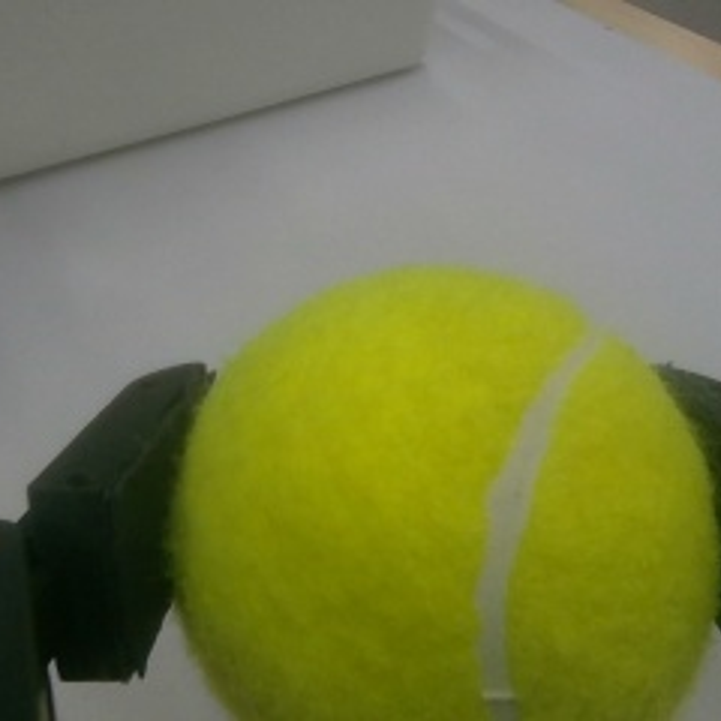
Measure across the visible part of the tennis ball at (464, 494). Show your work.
Real size ≈ 6.1 cm
Opposite edges: (178, 494), (710, 494)
Size in pixels = 710 - 178 = 532 px
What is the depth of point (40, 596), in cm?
6.6
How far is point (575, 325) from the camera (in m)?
0.08
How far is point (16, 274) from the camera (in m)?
0.24
